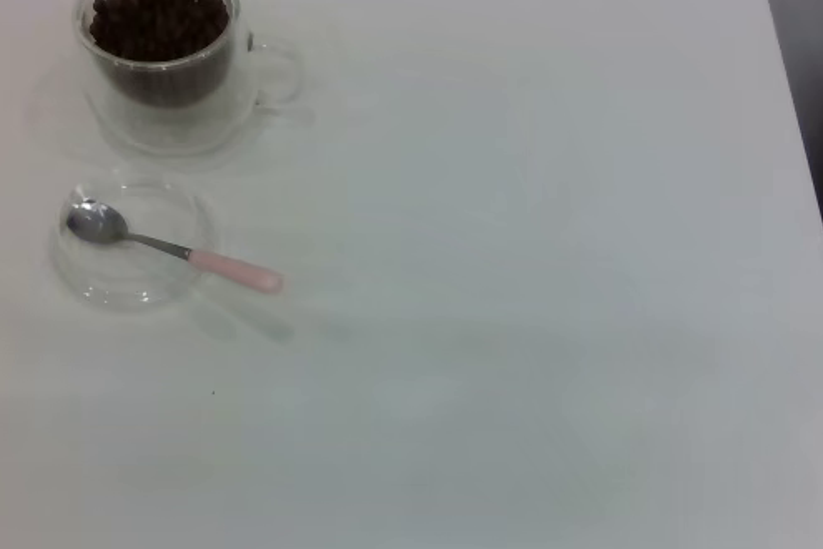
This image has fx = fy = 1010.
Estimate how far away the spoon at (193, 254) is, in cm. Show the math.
Physical span ≈ 12.5 cm
Opposite edges: (68, 213), (281, 284)
Span in the image = √((281 - 68)² + (284 - 213)²) = 225 px
Distance = focal length × physical span / span in the image = 1010 × 12.5 / 225 = 56.1 cm
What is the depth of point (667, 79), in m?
0.631
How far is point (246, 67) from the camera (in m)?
0.618
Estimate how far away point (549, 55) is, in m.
0.637
